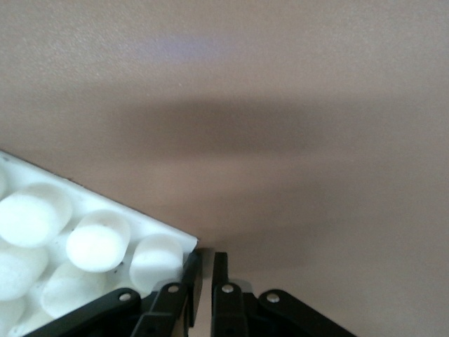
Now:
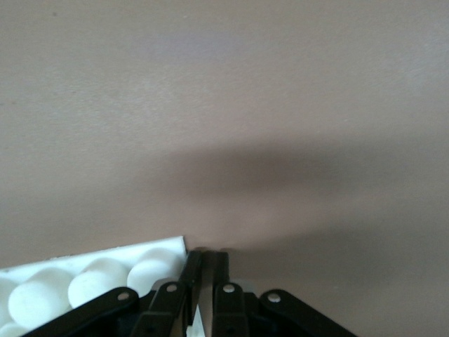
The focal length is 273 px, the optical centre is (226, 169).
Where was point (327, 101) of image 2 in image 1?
[155, 61]
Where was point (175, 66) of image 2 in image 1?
out of view
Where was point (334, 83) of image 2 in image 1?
[164, 39]
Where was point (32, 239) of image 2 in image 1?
out of view
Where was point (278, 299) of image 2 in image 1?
on the gripper
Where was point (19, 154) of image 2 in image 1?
out of view
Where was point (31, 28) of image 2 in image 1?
out of view
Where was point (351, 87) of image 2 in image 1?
[184, 47]
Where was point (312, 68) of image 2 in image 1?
[136, 17]
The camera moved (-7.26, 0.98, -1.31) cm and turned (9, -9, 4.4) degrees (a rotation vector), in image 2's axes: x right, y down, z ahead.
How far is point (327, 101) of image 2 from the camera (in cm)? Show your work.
Same point in image 1: (155, 61)
Lens distortion: small
Corrected for the turn = (155, 61) rotated by (-9, 9, -4.4) degrees = (196, 114)
Disparity in x = 196 - 327 = -131 px
Pixels from centre = 196 - 226 = -30 px
Depth = (focal length * move right - pixels from centre * move ahead) / disparity = (273 * (-7.26) - (-30) * (-1.31)) / (-131) = (-1981.98 - 39.3) / (-131) = -2021.28 / (-131) = 15.4 cm
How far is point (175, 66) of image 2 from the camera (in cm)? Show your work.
Same point in image 1: out of view, so can't triangulate
Estimated depth ~ 14.9 cm
